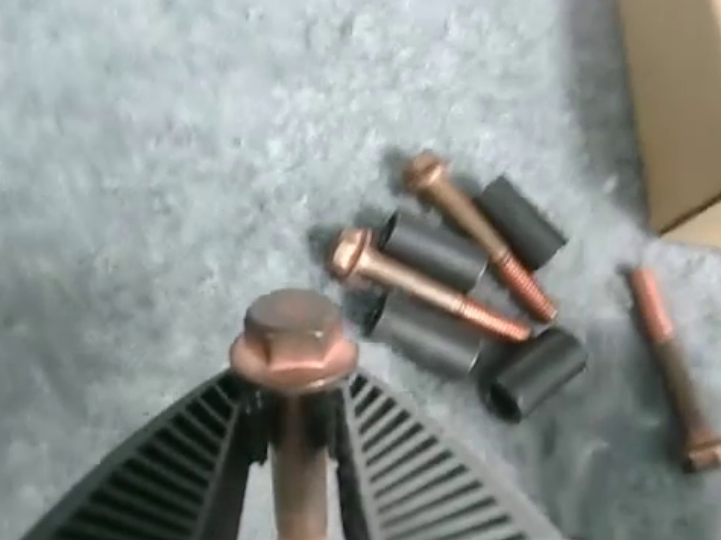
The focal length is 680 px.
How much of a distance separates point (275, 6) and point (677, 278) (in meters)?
0.18

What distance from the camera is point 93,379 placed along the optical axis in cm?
19.2

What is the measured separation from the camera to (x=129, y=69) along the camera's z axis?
0.774 ft

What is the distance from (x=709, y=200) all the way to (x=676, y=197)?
1.5 cm

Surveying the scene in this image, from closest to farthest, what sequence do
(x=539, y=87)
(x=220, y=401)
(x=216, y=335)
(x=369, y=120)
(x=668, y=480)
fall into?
(x=220, y=401), (x=216, y=335), (x=668, y=480), (x=369, y=120), (x=539, y=87)

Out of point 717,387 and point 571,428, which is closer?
point 571,428

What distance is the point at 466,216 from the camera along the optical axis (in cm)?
24.1

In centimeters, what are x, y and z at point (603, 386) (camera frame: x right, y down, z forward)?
(8.1, 3.9, 23.6)

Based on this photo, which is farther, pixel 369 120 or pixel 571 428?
pixel 369 120

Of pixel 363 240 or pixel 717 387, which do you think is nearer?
pixel 363 240

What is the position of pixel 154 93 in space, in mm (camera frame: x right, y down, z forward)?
(-72, -62, 235)

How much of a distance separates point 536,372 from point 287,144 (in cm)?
11.4

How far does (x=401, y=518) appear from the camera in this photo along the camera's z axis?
0.09m

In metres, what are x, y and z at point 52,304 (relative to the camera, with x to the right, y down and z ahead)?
(-0.091, 0.010, 0.198)

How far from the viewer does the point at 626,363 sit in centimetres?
24.2

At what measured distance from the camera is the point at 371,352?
219 mm

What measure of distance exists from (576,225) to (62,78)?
0.19 m

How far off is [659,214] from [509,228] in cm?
6.8

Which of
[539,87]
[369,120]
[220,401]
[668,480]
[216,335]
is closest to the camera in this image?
[220,401]

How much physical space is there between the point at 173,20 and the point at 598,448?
210 millimetres

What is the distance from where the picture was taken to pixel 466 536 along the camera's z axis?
8.2 centimetres

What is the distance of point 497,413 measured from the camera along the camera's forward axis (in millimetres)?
222

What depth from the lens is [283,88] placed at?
250 mm
